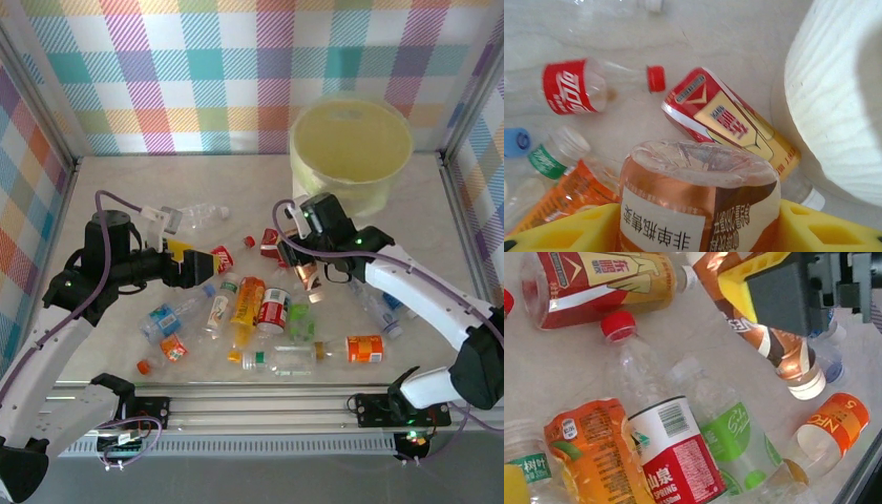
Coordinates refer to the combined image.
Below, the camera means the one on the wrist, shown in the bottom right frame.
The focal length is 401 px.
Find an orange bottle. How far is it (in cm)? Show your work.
Location: (592, 481)
Edge pixels: (575, 501), (643, 473)
Size in the image = sqrt((643 - 575)^2 + (501 - 473)^2) = 74 px
Real size: about 5.1 cm
Depth = focal length * real size / size in the image = 401 * 5.1 / 74 = 27.6 cm
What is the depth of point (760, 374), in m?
0.511
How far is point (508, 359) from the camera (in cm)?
34.9
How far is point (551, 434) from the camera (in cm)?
30.3
